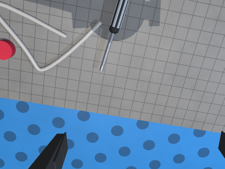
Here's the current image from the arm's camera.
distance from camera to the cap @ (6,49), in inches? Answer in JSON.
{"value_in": 14.2}
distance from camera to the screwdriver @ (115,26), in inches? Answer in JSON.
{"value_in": 13.7}
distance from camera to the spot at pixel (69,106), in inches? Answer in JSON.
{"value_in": 16.3}
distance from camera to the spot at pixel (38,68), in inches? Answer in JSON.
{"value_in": 15.0}
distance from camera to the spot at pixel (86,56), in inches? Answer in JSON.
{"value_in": 15.0}
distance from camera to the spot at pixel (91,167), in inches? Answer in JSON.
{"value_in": 18.4}
